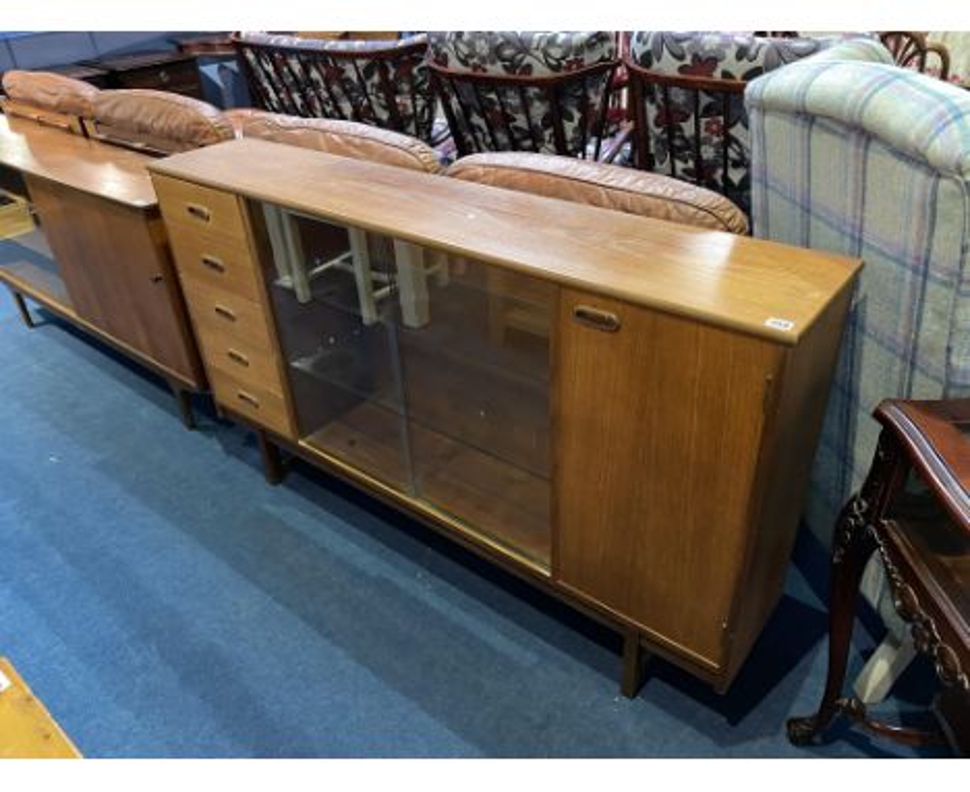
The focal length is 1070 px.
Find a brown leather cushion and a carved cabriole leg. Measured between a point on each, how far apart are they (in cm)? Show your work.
Brown leather cushion: pixel (604, 187), depth ≈ 208.5 cm
Carved cabriole leg: pixel (846, 581), depth ≈ 191.1 cm
Offset in the image plane ≈ 84.9 cm
Depth offset = 208.5 − 191.1 = 17.4 cm
Straight-line distance = √(offset in the image plane² + depth offset²) = √(84.9² + 17.4²) = 86.7 cm
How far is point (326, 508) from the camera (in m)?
2.799
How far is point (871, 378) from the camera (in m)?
2.004
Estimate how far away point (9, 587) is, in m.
2.591
